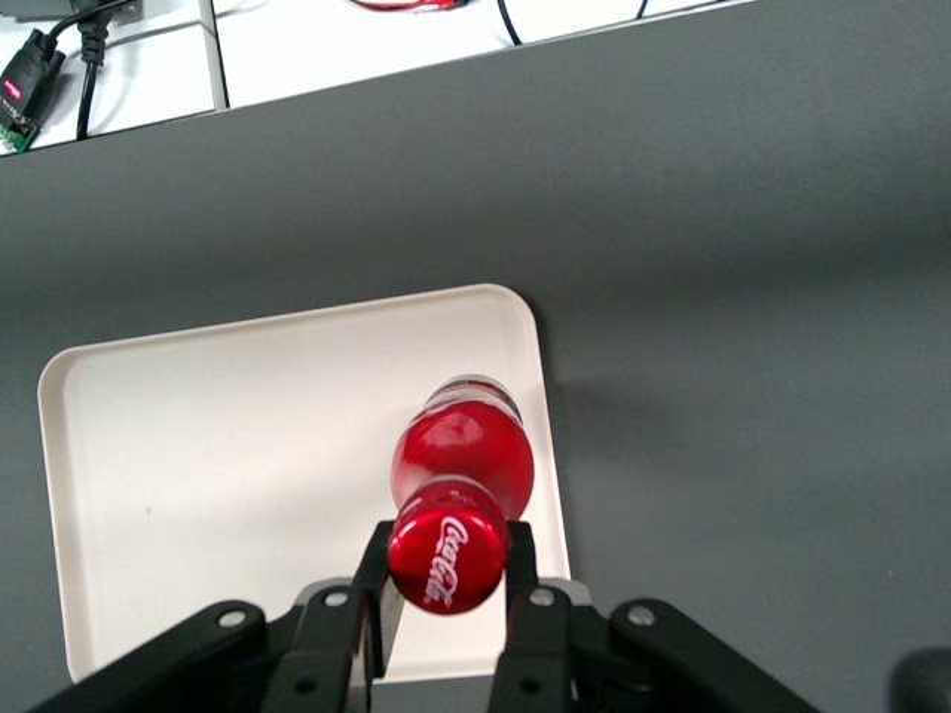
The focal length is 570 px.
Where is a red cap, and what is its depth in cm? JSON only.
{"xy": [450, 531], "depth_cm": 12.4}
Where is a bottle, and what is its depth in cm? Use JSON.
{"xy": [461, 479], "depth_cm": 13.7}
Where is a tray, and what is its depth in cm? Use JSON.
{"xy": [219, 453], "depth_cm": 42.2}
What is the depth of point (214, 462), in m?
0.422
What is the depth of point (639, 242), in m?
0.395
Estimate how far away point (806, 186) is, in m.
0.385
